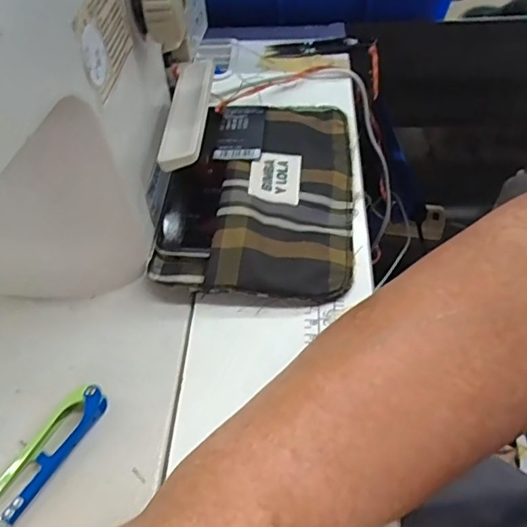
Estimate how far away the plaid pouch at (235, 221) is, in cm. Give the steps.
Endpoints: (162, 205), (353, 204)
Physical size ≈ 13.1 cm
Size in pixels = √((353 − 162)² + (205 − 204)²) = 191 px
Focal length ≈ 530 px
Depth = focal length × physical size ÷ size in pixels = 530 × 13.1 ÷ 191 = 36.4 cm
